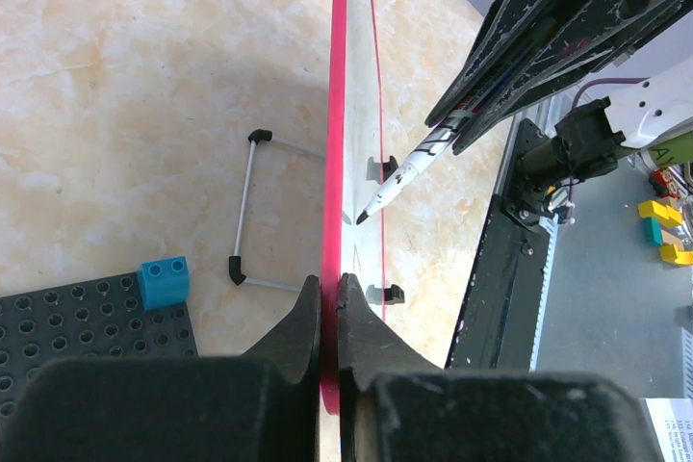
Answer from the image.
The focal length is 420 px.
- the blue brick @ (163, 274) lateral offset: left by 12.2 cm
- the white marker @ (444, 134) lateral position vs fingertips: right by 4.9 cm
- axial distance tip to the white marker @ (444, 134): 6.9 cm
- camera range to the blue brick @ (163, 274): 29.8 cm
